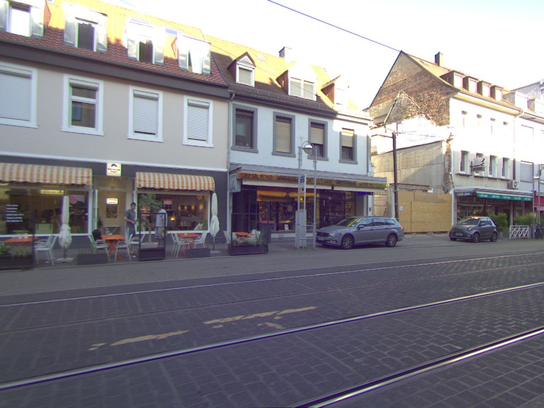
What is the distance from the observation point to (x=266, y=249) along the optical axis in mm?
13400

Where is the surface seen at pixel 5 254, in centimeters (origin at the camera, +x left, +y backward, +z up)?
(717, -949, -132)

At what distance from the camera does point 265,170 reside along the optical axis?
1594 centimetres

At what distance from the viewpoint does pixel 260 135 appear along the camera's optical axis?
1769 centimetres

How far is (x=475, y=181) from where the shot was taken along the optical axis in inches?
1038

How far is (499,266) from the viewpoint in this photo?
8669mm

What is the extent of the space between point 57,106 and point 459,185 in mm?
25020

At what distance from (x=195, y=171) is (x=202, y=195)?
4.80 ft

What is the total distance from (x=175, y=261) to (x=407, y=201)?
57.9 feet

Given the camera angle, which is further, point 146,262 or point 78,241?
point 78,241

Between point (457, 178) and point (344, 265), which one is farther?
point (457, 178)

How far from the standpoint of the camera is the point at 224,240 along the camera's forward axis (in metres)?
14.0

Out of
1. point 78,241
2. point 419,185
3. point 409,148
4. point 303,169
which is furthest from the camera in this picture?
point 409,148

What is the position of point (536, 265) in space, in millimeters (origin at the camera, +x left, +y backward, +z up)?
(-7243, -8735, -1623)

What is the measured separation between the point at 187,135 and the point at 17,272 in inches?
365

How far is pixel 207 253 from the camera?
11973 mm

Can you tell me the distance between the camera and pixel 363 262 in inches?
362

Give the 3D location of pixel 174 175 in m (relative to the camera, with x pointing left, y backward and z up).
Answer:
(4.32, -15.25, 1.22)

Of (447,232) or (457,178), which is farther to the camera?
(457,178)

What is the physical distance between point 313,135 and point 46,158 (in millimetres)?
12823

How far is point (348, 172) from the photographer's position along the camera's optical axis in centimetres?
1816

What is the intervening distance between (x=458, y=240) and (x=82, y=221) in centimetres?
1904

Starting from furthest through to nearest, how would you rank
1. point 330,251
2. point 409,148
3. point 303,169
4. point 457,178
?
point 409,148 → point 457,178 → point 303,169 → point 330,251
